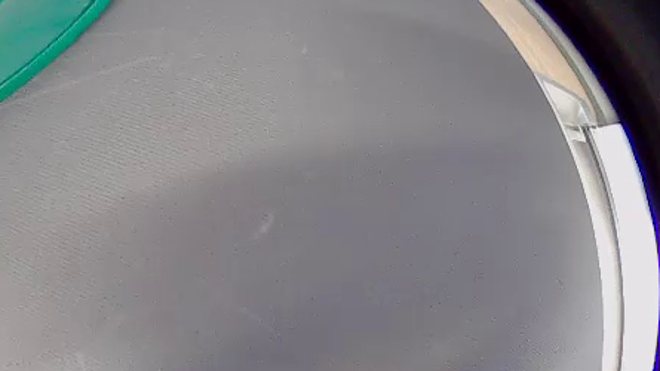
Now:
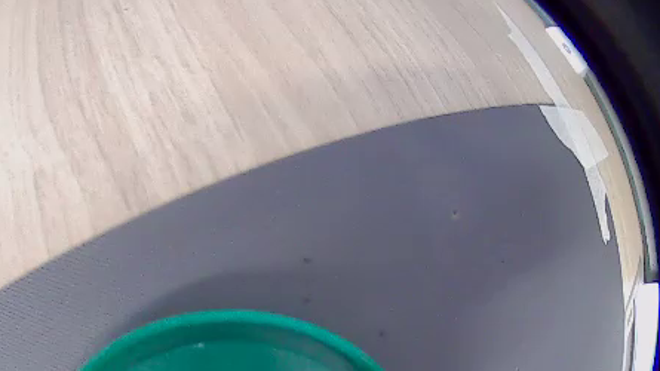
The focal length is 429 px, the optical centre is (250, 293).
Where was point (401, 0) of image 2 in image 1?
out of view
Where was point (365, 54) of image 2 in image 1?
out of view
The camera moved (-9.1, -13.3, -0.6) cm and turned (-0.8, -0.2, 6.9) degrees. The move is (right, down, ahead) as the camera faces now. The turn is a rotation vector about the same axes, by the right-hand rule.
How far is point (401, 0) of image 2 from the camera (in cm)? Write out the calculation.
Match in image 1: out of view, so can't triangulate
Estimated depth ≈ 9.1 cm
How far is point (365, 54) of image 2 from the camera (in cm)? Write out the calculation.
Match in image 1: out of view, so can't triangulate
Estimated depth ≈ 8.8 cm
